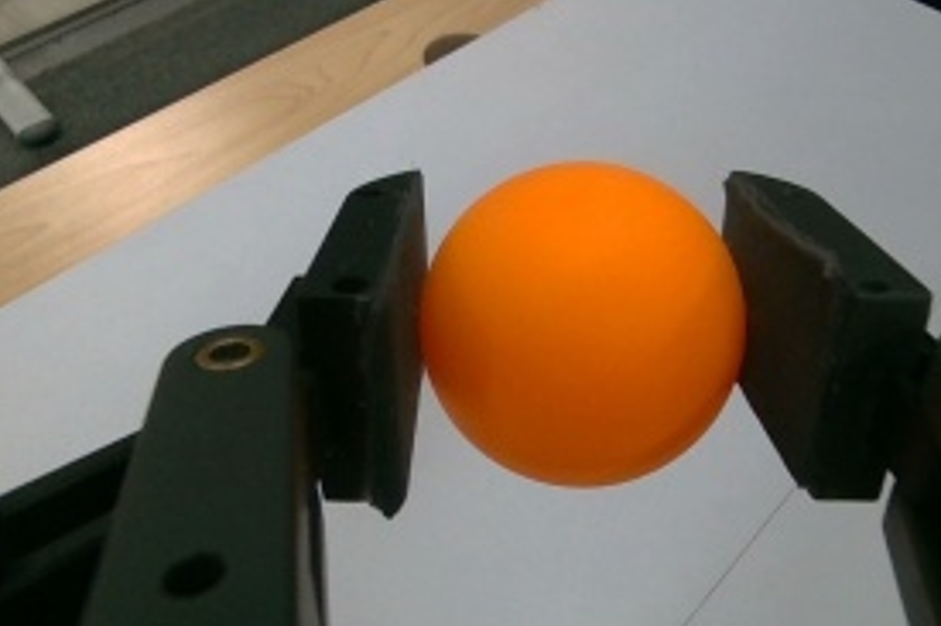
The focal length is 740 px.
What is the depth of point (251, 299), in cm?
33.7
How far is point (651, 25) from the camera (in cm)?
48.1
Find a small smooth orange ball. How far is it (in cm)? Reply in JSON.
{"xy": [579, 295], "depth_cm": 9.5}
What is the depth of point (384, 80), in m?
0.470
